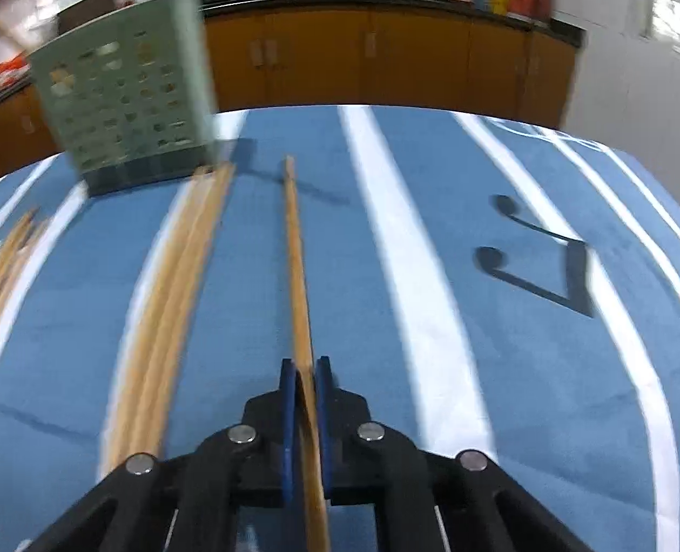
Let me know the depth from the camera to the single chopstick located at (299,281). About 0.159 meters from the camera.
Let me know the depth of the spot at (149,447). About 0.101 meters from the camera.
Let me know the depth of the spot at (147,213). About 0.201 meters from the camera.
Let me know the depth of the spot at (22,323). About 0.134 meters from the camera.
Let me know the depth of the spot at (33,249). About 0.178 meters from the camera.
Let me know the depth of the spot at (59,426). About 0.100 meters from the camera.
